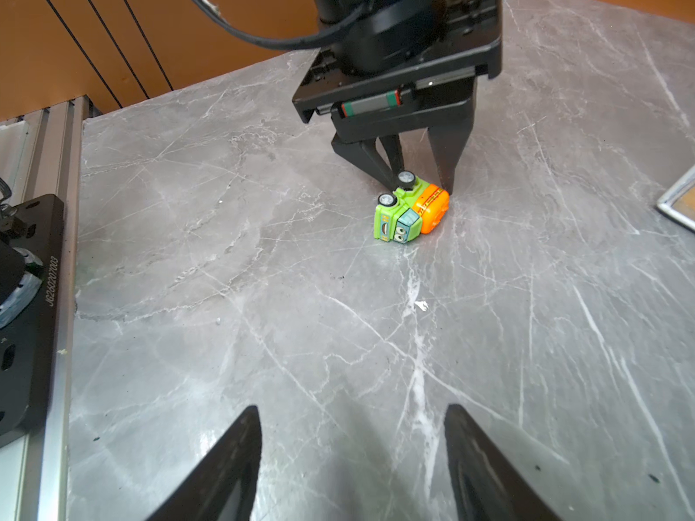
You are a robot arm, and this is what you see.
- How far does the camera sit from the green-and-orange car at (406, 212)? A rough figure will do.
- Somewhere near 19 cm.
- What's the depth of the surface at (191, 181) in this frame? A rough figure will do.
- Maybe 27 cm.
- From where this photo was taken, how far away is the surface at (570, 239)? A rough figure will do.
- About 19 cm.
- Camera-to-surface at (596, 411) range? A rough figure will do.
- It's about 14 cm away.
- Find which of the surface at (504, 116) and the surface at (308, 85) lies farther from the camera.
- The surface at (504, 116) is further.
- Out of the surface at (245, 143) and the surface at (344, 173), which one is the farther away?
- The surface at (245, 143) is the farther one.
